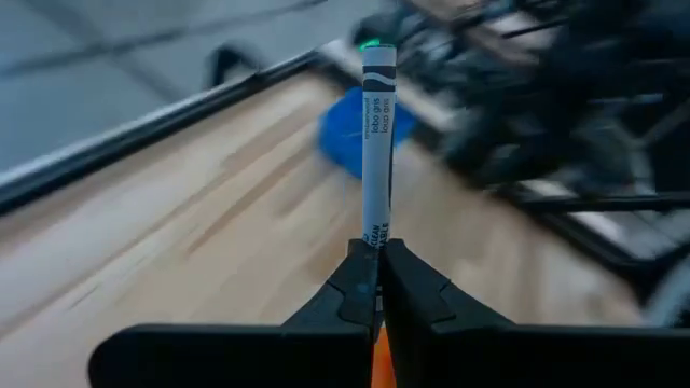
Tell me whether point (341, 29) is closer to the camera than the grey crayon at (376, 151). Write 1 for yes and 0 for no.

0

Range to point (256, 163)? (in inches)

18.4in.

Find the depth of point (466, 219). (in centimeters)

56.3cm.

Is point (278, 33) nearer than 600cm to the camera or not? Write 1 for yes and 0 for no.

1

